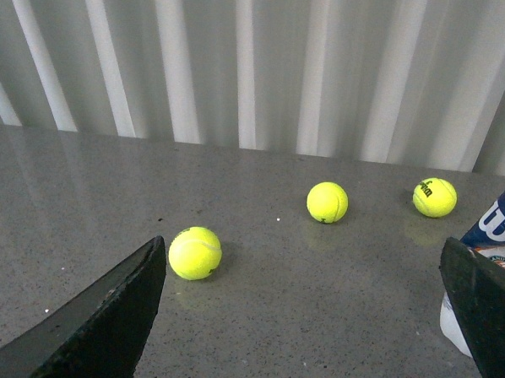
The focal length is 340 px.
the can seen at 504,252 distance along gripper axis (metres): 0.157
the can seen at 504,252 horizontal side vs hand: right
